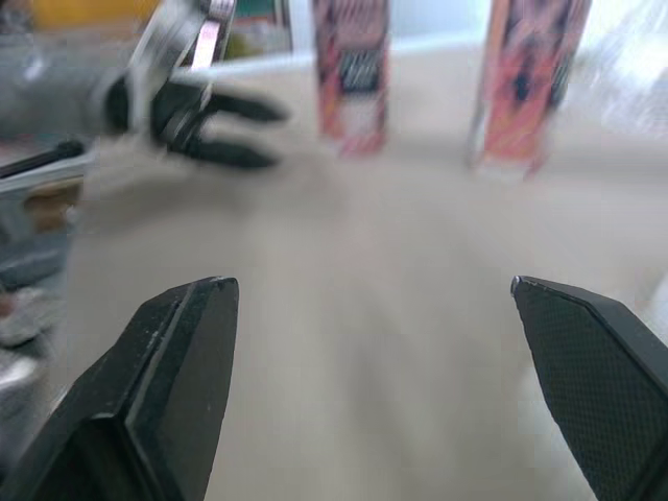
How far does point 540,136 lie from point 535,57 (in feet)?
0.190

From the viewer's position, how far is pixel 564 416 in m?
0.080

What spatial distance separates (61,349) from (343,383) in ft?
0.473

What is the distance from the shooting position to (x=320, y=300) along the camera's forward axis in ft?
0.721

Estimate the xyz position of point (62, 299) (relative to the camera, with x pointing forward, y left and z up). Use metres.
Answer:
(0.232, 0.158, -0.027)

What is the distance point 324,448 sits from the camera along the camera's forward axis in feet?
0.500

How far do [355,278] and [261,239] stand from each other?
0.240ft

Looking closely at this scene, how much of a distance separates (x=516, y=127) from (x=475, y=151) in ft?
0.137

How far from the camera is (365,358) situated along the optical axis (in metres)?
0.187

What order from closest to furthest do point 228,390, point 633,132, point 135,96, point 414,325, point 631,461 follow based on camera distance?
1. point 631,461
2. point 228,390
3. point 414,325
4. point 135,96
5. point 633,132

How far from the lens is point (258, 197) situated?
31.3cm

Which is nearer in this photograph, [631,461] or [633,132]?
[631,461]

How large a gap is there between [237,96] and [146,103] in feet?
0.279

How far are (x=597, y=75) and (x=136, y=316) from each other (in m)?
0.539

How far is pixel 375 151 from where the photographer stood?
1.238 ft

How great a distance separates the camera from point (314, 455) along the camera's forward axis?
5.90 inches

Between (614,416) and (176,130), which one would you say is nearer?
(614,416)

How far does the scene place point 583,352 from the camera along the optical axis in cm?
7.4

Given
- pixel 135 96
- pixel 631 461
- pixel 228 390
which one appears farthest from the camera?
pixel 135 96

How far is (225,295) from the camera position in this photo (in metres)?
0.088

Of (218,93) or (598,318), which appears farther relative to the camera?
(218,93)

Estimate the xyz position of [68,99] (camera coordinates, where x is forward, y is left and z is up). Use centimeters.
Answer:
(27.9, 18.5, 10.5)

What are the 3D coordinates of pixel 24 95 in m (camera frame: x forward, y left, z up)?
(0.273, 0.212, 0.106)
